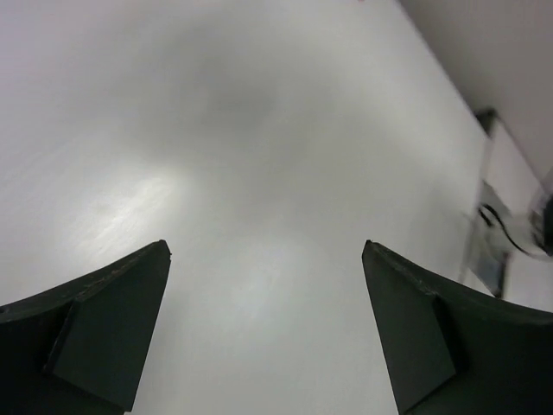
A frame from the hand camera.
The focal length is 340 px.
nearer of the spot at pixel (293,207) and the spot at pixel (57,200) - The spot at pixel (57,200).
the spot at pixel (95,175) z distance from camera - 26.5 centimeters.
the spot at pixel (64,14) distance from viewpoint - 27.4 centimeters.
